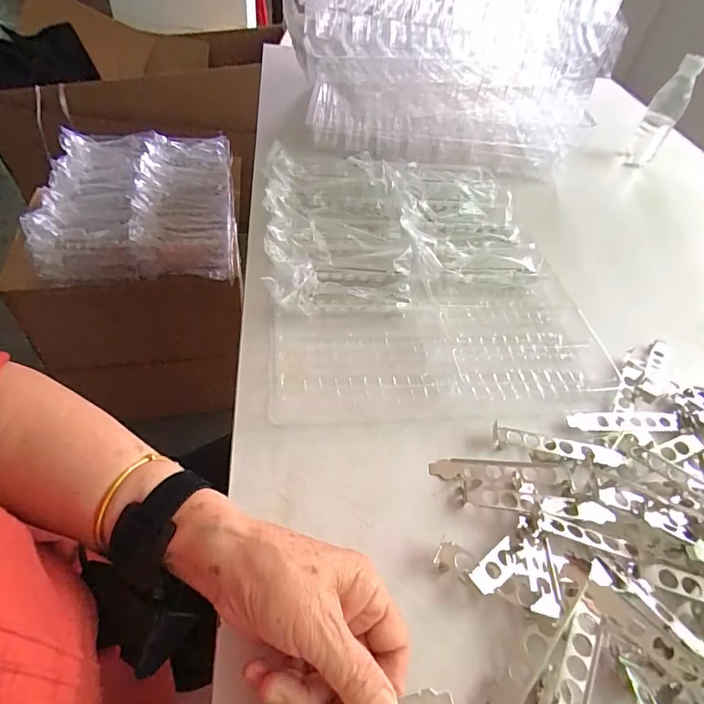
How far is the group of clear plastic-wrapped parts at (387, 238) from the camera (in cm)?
57.7
